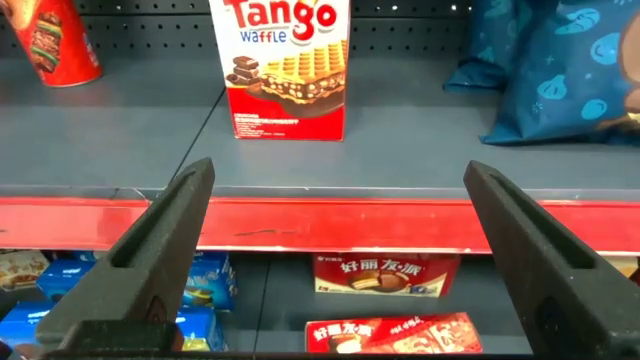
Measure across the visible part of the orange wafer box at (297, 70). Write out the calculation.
Actual size ≈ 9.2 cm
Edge pixels: (223, 70), (346, 70)
Size in pixels = 346 − 223 = 123 px
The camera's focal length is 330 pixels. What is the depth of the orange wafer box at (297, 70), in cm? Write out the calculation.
Distance from the camera = focal length × actual size ÷ size in pixels = 330 × 9.2 ÷ 123 = 24.7 cm
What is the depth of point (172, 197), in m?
0.097
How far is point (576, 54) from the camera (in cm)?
24.7
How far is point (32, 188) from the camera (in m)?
0.241
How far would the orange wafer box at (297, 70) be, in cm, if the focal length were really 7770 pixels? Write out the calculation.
Distance from the camera = focal length × actual size ÷ size in pixels = 7770 × 9.2 ÷ 123 = 581.2 cm
